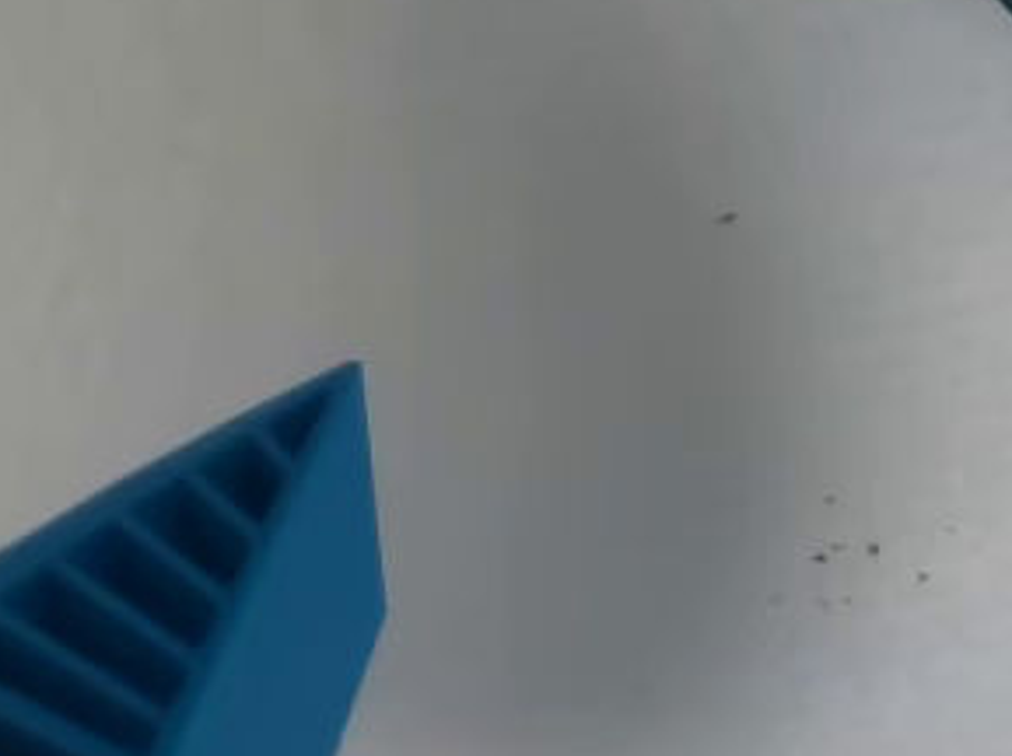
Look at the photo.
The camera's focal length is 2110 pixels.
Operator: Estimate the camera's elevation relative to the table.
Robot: 319 millimeters
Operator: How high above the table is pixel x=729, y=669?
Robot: 0 millimeters
